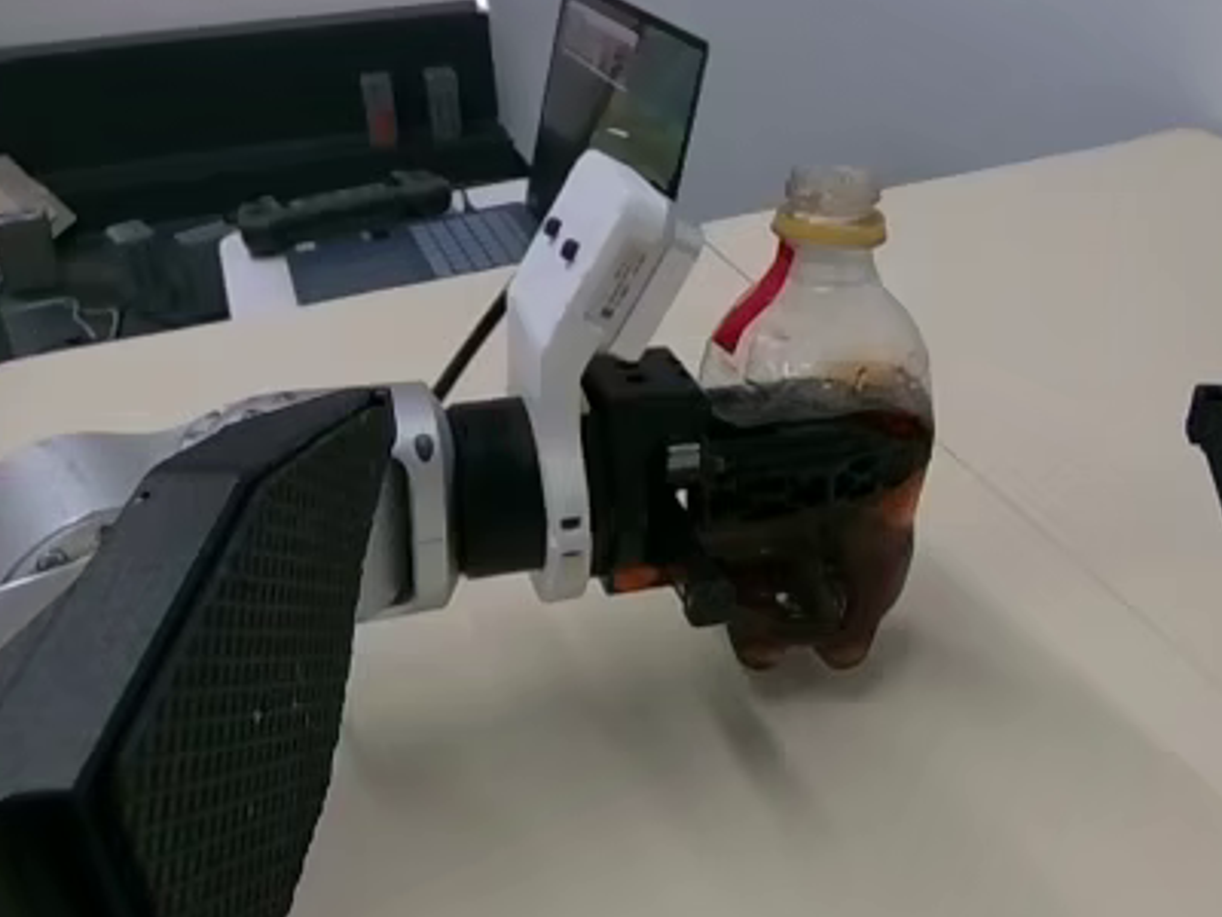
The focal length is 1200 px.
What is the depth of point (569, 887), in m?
0.307
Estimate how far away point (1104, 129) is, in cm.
91.9
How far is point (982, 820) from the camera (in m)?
0.324
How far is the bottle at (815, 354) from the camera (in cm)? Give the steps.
Real size ≈ 14.6 cm
Edge pixels: (815, 169), (815, 652)
Apparent size = 652 - 169 = 483 px
Depth = focal length · real size / apparent size = 1200 · 14.6 / 483 = 36.3 cm
